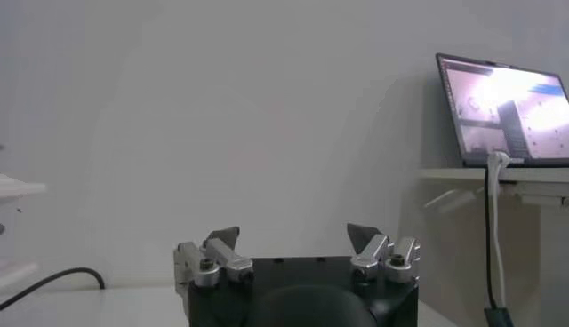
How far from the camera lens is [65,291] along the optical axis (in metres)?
0.469

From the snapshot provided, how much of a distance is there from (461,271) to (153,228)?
0.637 meters

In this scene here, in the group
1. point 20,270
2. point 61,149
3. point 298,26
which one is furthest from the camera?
point 298,26

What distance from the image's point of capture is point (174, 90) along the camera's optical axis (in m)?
0.500

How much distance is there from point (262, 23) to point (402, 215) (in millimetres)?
468

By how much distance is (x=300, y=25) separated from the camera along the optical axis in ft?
1.816

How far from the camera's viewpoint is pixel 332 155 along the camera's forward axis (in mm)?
572

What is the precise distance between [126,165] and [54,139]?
0.112m

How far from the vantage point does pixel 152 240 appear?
1.640 ft

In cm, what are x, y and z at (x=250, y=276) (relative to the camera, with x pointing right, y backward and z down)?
(-1.9, -15.1, 5.6)

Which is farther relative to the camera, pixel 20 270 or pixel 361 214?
pixel 361 214

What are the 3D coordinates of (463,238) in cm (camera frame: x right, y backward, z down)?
(38.7, -63.6, 15.3)

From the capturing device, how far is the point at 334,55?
22.52 inches

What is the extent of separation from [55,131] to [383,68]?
0.600 metres

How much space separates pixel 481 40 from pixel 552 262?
0.489 metres

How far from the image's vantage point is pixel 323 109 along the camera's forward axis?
0.567 metres

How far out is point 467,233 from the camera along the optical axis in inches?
25.10

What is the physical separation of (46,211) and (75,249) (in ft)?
0.241

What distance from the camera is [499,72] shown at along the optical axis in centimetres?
63.2

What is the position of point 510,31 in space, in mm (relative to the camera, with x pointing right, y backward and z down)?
(531, -686, -324)

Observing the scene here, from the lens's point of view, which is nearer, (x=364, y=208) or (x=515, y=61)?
(x=364, y=208)

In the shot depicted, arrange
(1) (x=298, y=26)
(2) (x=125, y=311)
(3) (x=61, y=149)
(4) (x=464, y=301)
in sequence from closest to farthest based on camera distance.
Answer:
1. (2) (x=125, y=311)
2. (3) (x=61, y=149)
3. (1) (x=298, y=26)
4. (4) (x=464, y=301)

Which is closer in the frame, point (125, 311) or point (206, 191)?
point (125, 311)
